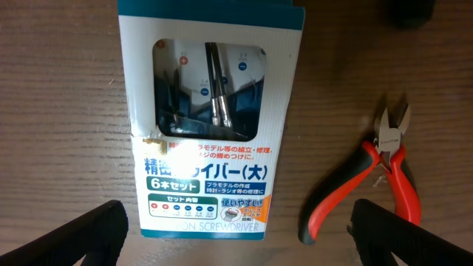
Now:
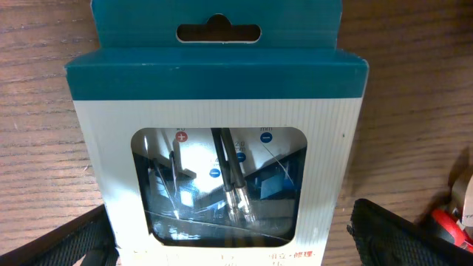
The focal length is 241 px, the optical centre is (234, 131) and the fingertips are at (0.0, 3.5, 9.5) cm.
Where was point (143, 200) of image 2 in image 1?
[155, 98]
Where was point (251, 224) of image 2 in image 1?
[227, 125]
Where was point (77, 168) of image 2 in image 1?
[105, 82]
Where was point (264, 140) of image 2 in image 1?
[241, 68]
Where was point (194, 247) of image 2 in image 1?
[186, 138]
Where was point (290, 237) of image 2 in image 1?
[253, 135]
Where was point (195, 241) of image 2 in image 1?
[186, 134]
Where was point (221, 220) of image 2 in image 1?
[206, 119]
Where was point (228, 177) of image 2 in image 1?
[214, 90]
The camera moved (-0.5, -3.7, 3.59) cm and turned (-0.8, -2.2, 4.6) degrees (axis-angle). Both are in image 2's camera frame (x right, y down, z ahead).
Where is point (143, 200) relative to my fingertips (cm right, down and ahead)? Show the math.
In image 1: (155, 98)
Lens distortion: small
With the camera's turn undone = (155, 98) rotated by (0.8, 2.2, -4.6) degrees = (162, 101)
Parallax in y = 101 - 200 = -99 px
Pixels from centre = 101 - 131 = -30 px
Depth = (focal length * move down - pixels from centre * move ahead) / parallax = (241 * (-3.7) - (-30) * 3.59) / (-99) = (-891.7 - (-107.7)) / (-99) = -784 / (-99) = 7.9 cm
Right of the camera = (x - centre x) * depth / focal length = (143 - 234) * 7.9 / 241 = -3.0 cm
Down from the camera = (y - centre y) * depth / focal length = (200 - 131) * 7.9 / 241 = 2.3 cm
From the fingertips = (right, down, depth) - fingertips = (-3.0, 2.3, 7.9) - (0.0, 3.5, 9.5) = (-3.0, -1.2, -1.6) cm
Would closing now pinch that exact spot? maybe
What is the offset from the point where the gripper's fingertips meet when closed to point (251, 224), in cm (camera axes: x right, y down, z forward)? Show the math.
In image 1: (227, 125)
Lens distortion: small
With the camera's turn undone = (227, 125) rotated by (0.8, 2.2, -4.6) degrees = (236, 122)
Parallax in y = 122 - 224 = -102 px
Pixels from centre = 122 - 131 = -9 px
Depth = (focal length * move down - pixels from centre * move ahead) / parallax = (241 * (-3.7) - (-9) * 3.59) / (-102) = (-891.7 - (-32.31)) / (-102) = -859.39 / (-102) = 8.4 cm
Right of the camera = (x - centre x) * depth / focal length = (251 - 234) * 8.4 / 241 = 0.6 cm
Down from the camera = (y - centre y) * depth / focal length = (224 - 131) * 8.4 / 241 = 3.2 cm
From the fingertips = (right, down, depth) - fingertips = (0.6, 3.2, 8.4) - (0.0, 3.5, 9.5) = (0.6, -0.3, -1.1) cm
Would closing now pinch that exact spot? yes
